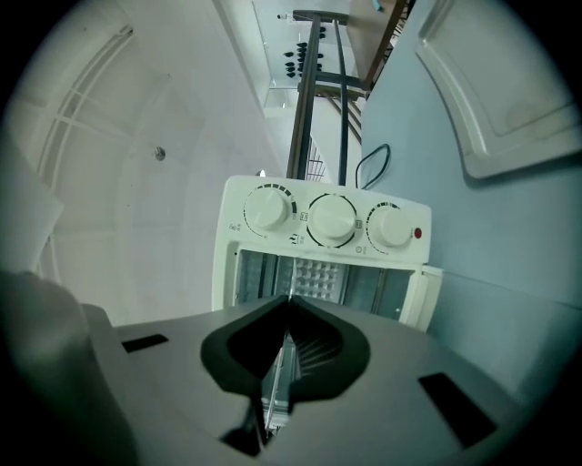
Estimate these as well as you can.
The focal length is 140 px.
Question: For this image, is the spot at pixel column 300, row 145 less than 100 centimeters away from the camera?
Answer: yes

